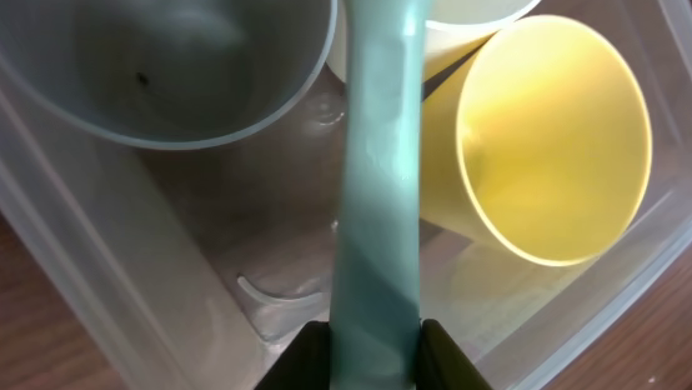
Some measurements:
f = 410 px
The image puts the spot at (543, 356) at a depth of 9 in.
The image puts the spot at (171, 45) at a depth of 7 in.
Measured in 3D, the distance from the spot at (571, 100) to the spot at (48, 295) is 8 in.
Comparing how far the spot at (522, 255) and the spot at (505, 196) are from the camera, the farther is the spot at (505, 196).
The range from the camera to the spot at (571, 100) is 6 in.
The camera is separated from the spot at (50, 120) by 6 in.
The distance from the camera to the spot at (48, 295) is 6 in.
